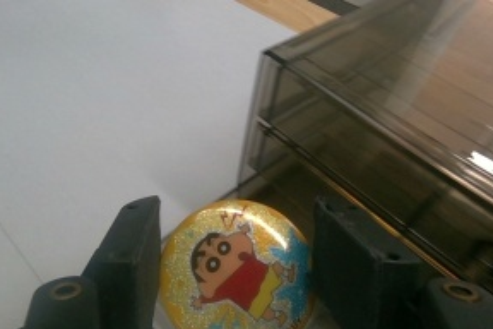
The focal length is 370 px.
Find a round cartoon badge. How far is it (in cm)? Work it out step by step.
Pixel: (237, 299)
Edges: (161, 280), (305, 280)
Span in the image = 305 - 161 = 144 px
Physical span ~ 3.3 cm
Distance = focal length * physical span / span in the image = 370 * 3.3 / 144 = 8.5 cm
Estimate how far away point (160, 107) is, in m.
0.28
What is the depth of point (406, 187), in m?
0.13
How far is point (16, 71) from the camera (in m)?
0.30
